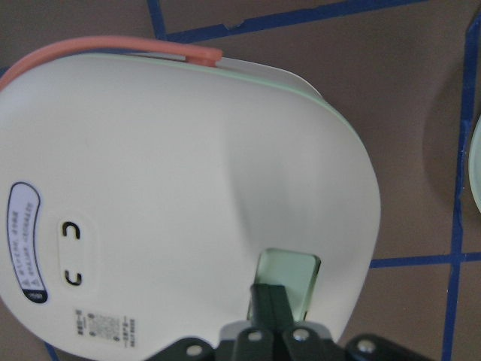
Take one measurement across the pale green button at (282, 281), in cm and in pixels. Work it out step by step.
True size ≈ 2.6 cm
Edge pixels: (255, 274), (312, 290)
Size in pixels = √((312 - 255)² + (290 - 274)²) = 59 px
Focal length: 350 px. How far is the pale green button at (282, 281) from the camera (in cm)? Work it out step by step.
Depth = focal length × true size / size in pixels = 350 × 2.6 / 59 = 15.4 cm
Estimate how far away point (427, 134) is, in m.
0.297
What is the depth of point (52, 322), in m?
0.173
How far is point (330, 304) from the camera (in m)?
0.157
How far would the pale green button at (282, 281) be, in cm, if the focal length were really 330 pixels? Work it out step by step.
Depth = focal length × true size / size in pixels = 330 × 2.6 / 59 = 14.5 cm
